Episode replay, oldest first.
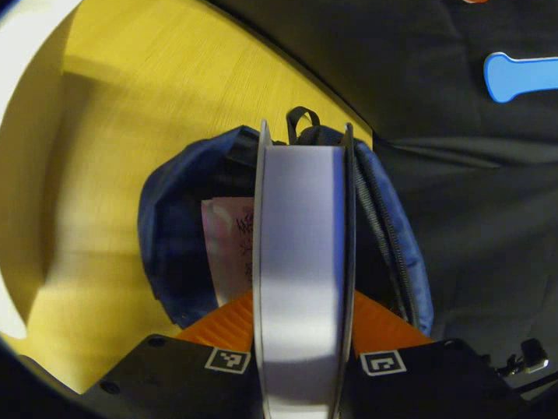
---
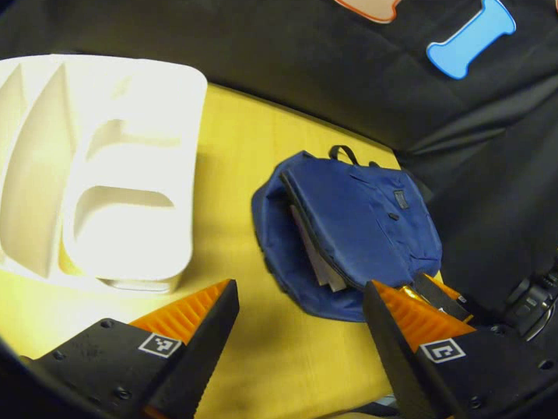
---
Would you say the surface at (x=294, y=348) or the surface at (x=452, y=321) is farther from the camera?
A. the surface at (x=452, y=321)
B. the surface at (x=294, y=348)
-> B
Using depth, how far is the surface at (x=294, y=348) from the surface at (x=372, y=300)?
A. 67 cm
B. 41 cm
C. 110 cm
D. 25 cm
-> D
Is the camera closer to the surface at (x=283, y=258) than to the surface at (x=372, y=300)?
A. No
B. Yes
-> A
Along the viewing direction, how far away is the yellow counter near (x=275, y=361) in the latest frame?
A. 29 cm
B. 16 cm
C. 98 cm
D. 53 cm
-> A
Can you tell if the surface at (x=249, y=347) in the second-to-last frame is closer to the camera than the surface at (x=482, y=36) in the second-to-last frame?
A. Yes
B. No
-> A
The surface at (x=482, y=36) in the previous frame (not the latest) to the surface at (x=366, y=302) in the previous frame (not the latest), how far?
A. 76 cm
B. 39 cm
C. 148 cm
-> B
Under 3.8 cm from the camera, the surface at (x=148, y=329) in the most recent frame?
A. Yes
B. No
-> B
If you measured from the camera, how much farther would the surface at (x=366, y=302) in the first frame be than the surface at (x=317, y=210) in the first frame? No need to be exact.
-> 2 cm
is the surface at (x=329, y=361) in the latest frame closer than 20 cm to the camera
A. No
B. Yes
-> A
